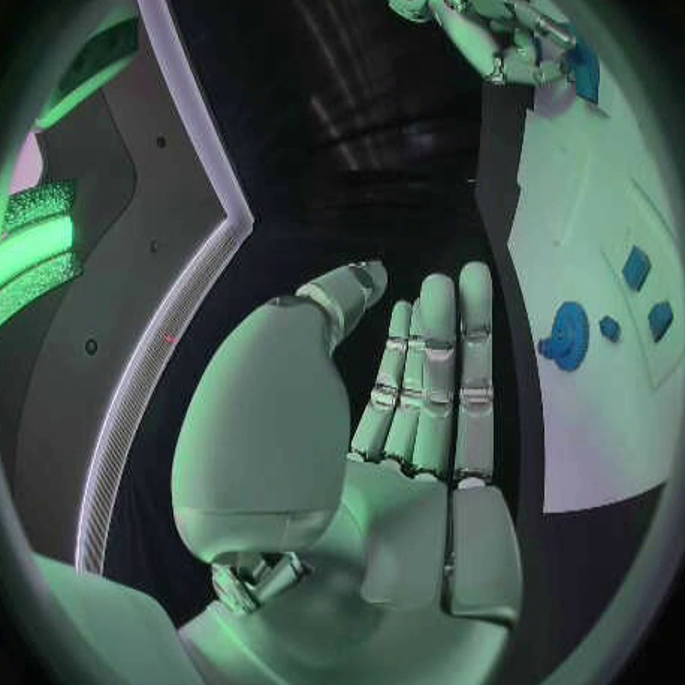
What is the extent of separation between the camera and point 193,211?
1.18m

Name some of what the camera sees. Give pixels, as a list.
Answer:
- peg [564,335]

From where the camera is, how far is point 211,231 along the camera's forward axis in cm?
132.1

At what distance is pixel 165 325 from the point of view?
3.561 feet

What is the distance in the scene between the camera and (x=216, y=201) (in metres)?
1.31

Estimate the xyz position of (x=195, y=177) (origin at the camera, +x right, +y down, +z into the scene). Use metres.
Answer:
(-1.154, -1.044, 1.136)

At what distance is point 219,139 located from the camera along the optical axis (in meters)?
1.23

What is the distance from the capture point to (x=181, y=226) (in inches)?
44.43

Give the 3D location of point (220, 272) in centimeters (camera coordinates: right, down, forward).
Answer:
(-94.4, -43.3, 137.0)

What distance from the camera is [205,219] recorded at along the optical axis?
126.9cm

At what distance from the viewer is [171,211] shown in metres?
1.04
